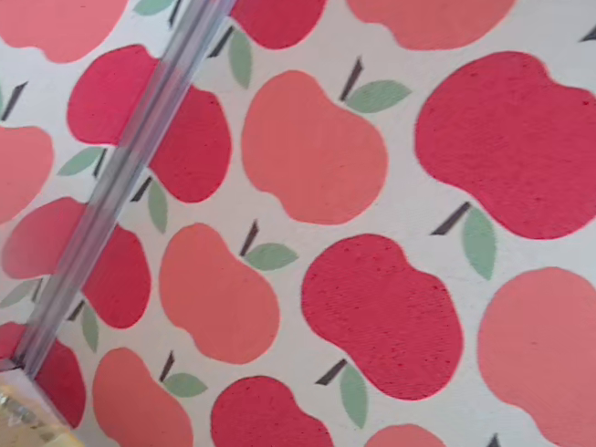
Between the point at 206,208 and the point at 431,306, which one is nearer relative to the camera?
the point at 431,306

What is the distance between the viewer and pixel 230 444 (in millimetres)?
754

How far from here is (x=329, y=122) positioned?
723 mm

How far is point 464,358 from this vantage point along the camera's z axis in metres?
0.656

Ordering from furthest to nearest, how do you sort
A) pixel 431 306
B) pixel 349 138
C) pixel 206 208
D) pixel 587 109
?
pixel 206 208 > pixel 349 138 > pixel 431 306 > pixel 587 109

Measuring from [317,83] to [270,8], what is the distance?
106 mm

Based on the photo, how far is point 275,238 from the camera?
74.2 centimetres

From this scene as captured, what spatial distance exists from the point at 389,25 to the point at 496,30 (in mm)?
105

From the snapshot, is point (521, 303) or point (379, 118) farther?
point (379, 118)

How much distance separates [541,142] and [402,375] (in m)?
0.252

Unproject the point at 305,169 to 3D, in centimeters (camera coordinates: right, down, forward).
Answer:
(0.1, -5.5, 73.1)

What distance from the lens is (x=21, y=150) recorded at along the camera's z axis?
670 mm

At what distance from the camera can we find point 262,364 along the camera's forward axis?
2.434 feet

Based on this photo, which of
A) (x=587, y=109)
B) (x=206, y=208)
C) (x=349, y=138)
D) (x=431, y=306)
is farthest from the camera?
(x=206, y=208)

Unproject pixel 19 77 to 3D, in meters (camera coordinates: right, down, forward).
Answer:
(-0.292, -0.142, 0.619)

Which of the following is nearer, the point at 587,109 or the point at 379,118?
the point at 587,109

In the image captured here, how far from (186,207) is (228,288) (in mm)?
116

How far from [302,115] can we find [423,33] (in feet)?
0.479

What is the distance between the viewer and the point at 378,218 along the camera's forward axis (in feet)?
2.283

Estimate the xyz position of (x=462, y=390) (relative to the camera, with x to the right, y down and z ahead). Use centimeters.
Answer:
(16.3, 16.5, 65.6)

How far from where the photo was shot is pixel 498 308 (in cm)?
64.7

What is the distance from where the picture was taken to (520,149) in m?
0.648

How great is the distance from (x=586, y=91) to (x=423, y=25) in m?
0.165
